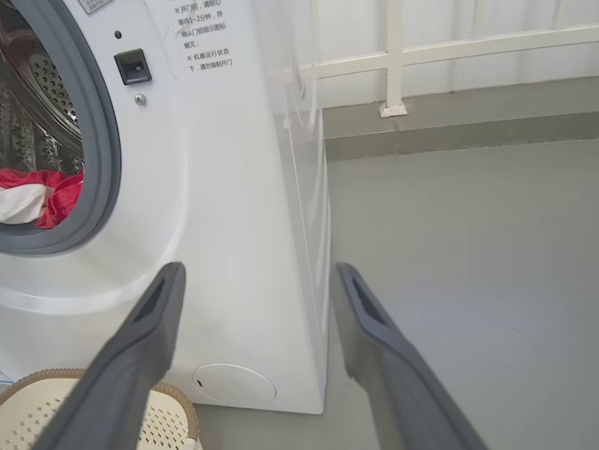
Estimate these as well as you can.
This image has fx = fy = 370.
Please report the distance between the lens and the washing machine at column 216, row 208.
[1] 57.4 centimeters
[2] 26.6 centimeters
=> 2
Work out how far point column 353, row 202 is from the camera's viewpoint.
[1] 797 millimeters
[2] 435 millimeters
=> 1
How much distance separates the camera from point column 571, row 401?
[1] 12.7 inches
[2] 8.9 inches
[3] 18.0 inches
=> 3
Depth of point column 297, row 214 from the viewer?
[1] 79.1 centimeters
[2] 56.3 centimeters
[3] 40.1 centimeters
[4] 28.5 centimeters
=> 4
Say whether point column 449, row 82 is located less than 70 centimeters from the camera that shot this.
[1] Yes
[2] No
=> 2
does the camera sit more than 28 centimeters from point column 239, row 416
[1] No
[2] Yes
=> 2
